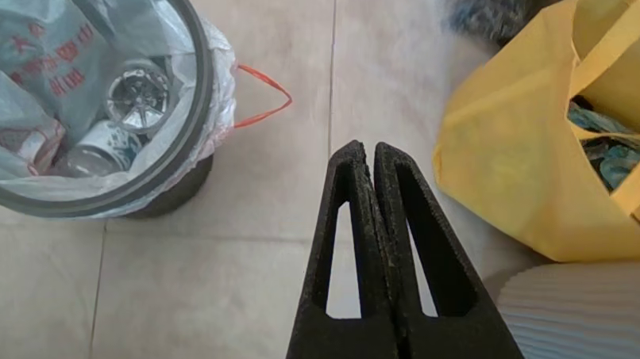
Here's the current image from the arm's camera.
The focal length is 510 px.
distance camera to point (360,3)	0.777 m
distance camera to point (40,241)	0.687 m
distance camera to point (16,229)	0.687 m
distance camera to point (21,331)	0.662 m
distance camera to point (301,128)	0.741 m
